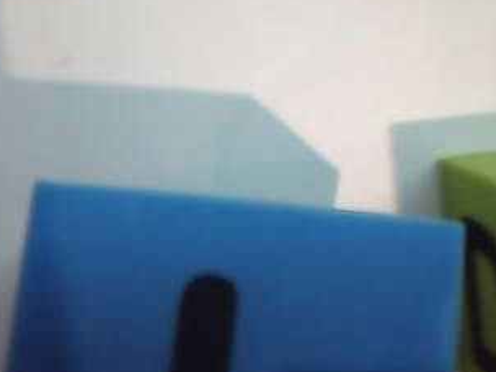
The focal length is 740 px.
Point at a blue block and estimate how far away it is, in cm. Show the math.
Location: (199, 335)
Endpoints: (14, 328), (452, 361)
Apparent size = √((452 - 14)² + (361 - 328)²) = 439 px
Physical size ≈ 5.0 cm
Depth = focal length × physical size / apparent size = 740 × 5.0 / 439 = 8.4 cm
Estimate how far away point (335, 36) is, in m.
0.162
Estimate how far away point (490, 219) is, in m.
0.137
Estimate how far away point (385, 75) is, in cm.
16.4
